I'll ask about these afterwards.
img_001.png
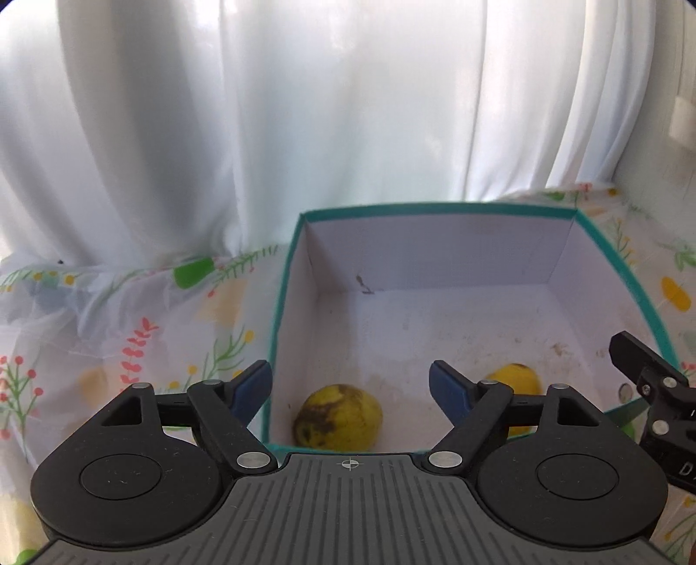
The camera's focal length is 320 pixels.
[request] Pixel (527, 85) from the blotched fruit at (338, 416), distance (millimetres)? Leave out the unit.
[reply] 461
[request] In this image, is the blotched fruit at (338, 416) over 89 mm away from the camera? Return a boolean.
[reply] true
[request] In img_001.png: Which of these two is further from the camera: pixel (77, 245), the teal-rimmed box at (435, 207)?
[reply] pixel (77, 245)
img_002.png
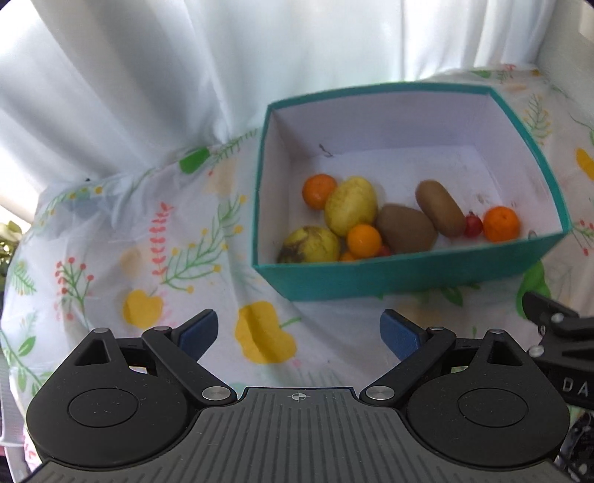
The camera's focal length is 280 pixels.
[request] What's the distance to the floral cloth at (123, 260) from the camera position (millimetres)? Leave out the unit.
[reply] 365
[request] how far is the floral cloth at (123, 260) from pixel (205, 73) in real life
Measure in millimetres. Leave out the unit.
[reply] 302
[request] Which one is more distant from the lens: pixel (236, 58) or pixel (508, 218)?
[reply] pixel (236, 58)
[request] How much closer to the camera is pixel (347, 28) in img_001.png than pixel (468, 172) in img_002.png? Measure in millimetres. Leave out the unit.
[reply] 63
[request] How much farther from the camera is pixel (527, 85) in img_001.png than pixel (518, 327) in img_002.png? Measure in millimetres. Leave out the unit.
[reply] 110
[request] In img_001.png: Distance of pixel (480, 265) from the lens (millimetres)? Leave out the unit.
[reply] 328
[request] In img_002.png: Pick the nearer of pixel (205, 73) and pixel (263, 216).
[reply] pixel (263, 216)
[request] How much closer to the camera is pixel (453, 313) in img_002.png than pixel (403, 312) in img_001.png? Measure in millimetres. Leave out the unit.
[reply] 81
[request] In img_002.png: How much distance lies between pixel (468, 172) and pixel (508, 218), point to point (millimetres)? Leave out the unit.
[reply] 102
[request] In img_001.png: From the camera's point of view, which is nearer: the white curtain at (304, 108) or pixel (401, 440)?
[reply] pixel (401, 440)
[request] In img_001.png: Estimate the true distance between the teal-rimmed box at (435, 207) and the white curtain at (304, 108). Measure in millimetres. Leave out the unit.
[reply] 174
